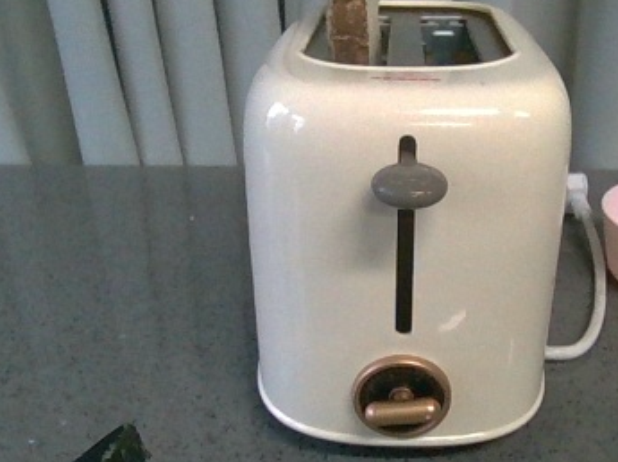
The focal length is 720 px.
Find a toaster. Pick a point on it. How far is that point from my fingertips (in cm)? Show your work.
Where the fingertips would meet: at (430, 435), depth ~ 10.2 cm
Toaster: at (407, 176), depth ~ 22.3 cm
Forward = object depth - fingertip depth = 22.3 - 10.2 = 12.1 cm
Right of the fingertips ~ 0.3 cm
Down from the fingertips ~ -5.5 cm
Straight-line distance = sqrt(forward**2 + right**2 + down**2) = sqrt(12.1**2 + 0.3**2 + (-5.5)**2) = 13.3 cm
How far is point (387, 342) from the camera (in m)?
0.27
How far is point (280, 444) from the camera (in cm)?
32.0
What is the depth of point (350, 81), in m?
0.25
